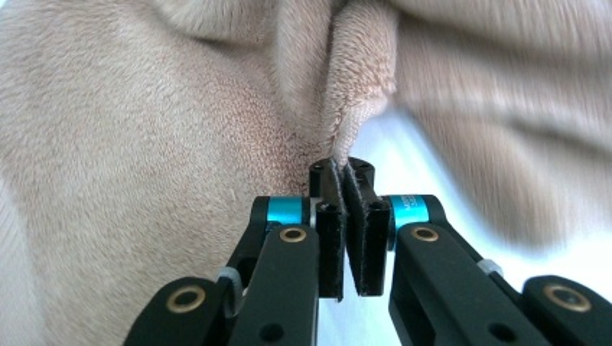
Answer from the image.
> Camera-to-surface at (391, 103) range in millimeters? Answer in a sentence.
Relative to the camera, the surface at (391, 103) sits at a depth of 151 mm.
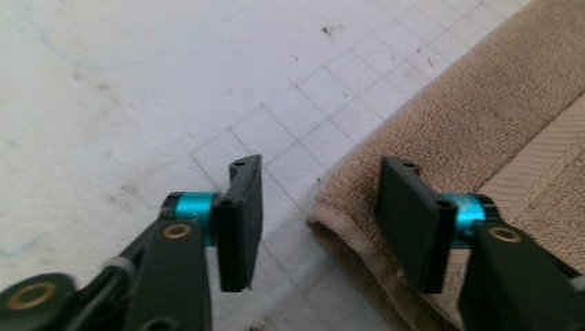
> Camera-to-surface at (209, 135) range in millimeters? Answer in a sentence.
Relative to the camera, the surface at (209, 135) sits at a depth of 129 mm.
